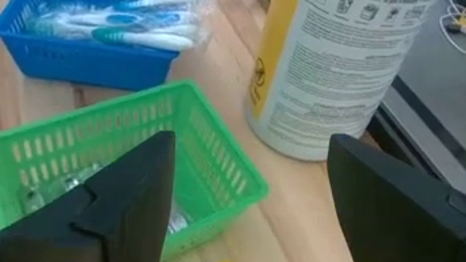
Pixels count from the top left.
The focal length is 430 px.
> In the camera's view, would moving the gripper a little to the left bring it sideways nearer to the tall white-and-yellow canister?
no
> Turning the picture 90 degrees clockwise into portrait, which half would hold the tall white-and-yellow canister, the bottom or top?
bottom
